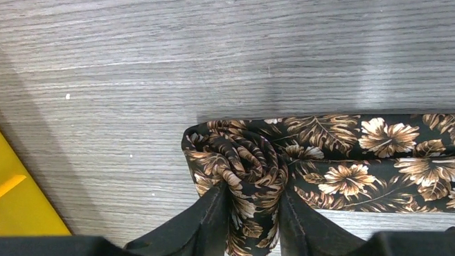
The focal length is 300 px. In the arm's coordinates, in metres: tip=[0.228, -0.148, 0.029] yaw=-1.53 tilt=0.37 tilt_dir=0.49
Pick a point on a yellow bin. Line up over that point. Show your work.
Yellow bin: pixel (9, 209)
Spot straight below the gripper: (251, 190)
Offset right in the image ~ -0.148 m
Offset up in the image ~ -0.029 m
Image right, in the arm's axes = (cos(yaw), sin(yaw)) = (cos(-1.53), sin(-1.53)) = (0.041, -0.999)
Image up, in the arm's axes = (-sin(yaw), cos(yaw)) = (0.999, 0.041)
Move = offset right * image right + offset up * image up = -0.148 * (0.041, -0.999) + (-0.029) * (0.999, 0.041) = (-0.035, 0.147) m
Goal = tip + move = (0.228, -0.148) + (-0.035, 0.147) = (0.193, -0.001) m
Distance to move = sqrt((-0.035)**2 + 0.147**2) = 0.151 m
Lined up to begin with (within 0.02 m)? 0.151 >= 0.02, so no
